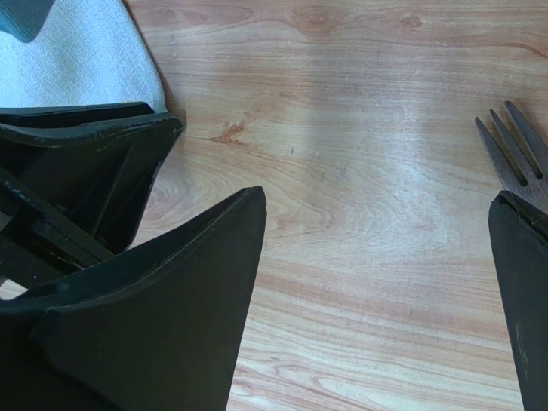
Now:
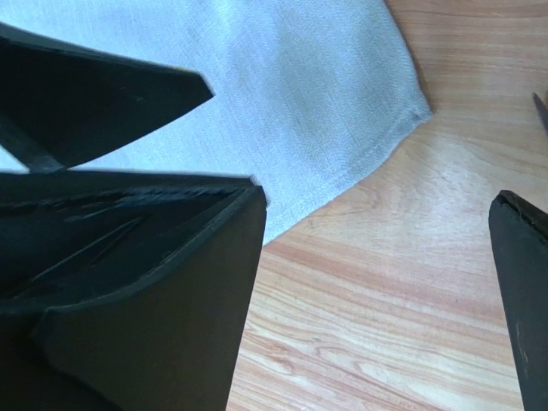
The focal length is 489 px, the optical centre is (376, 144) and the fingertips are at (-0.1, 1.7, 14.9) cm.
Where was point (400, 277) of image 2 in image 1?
[356, 293]
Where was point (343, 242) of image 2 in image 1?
[298, 262]
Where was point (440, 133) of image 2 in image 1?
[390, 155]
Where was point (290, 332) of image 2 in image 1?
[247, 354]
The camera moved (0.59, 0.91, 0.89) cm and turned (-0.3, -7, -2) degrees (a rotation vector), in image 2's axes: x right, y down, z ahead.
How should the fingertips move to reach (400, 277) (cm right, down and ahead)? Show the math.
Same point in image 1: (356, 293)
Lens distortion: small
Without the rotation = (356, 293) rotated by (0.3, 7, 2) degrees = (411, 291)
Parallax in y = 291 - 277 = 14 px
Pixels from centre = 291 - 144 = 147 px
Depth = (focal length × move down - pixels from centre × move ahead) / parallax = (489 × 0.91 - 147 × 0.89) / 14 = (444.99 - 130.83) / 14 = 314.16 / 14 = 22.4 cm
Right of the camera = (x - centre x) × depth / focal length = (400 - 376) × 22.4 / 489 = 1.1 cm
Down from the camera = (y - centre y) × depth / focal length = (277 - 144) × 22.4 / 489 = 6.1 cm
Offset = (right, down, depth) - fingertips = (1.1, 6.1, 22.4) - (-0.1, 1.7, 14.9) = (1.2, 4.4, 7.5) cm
If I closed now, would that point be between the fingertips? no
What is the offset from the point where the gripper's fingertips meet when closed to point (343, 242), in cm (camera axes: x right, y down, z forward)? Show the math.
Same point in image 1: (298, 262)
Lens distortion: small
Without the rotation = (298, 262) rotated by (0.3, 7, 2) degrees = (354, 256)
Parallax in y = 256 - 242 = 14 px
Pixels from centre = 256 - 144 = 112 px
Depth = (focal length × move down - pixels from centre × move ahead) / parallax = (489 × 0.91 - 112 × 0.89) / 14 = (444.99 - 99.68) / 14 = 345.31 / 14 = 24.7 cm
Right of the camera = (x - centre x) × depth / focal length = (343 - 376) × 24.7 / 489 = -1.7 cm
Down from the camera = (y - centre y) × depth / focal length = (242 - 144) × 24.7 / 489 = 5.0 cm
Offset = (right, down, depth) - fingertips = (-1.7, 5.0, 24.7) - (-0.1, 1.7, 14.9) = (-1.6, 3.3, 9.8) cm
If I closed now, would that point be between the fingertips? no
